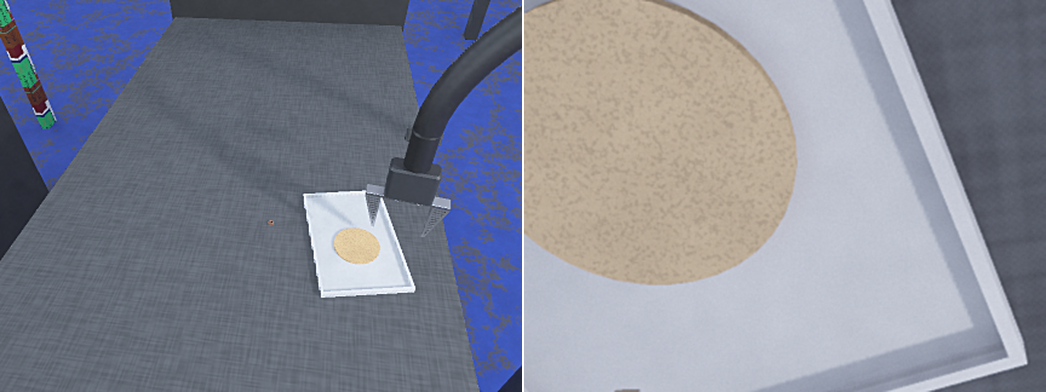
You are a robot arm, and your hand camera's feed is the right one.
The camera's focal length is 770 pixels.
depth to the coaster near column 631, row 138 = 0.214 meters
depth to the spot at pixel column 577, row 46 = 0.203 meters
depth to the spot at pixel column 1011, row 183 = 0.214 meters
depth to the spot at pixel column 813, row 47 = 0.198 meters
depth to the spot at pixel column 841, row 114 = 0.207 meters
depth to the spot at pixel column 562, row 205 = 0.228 meters
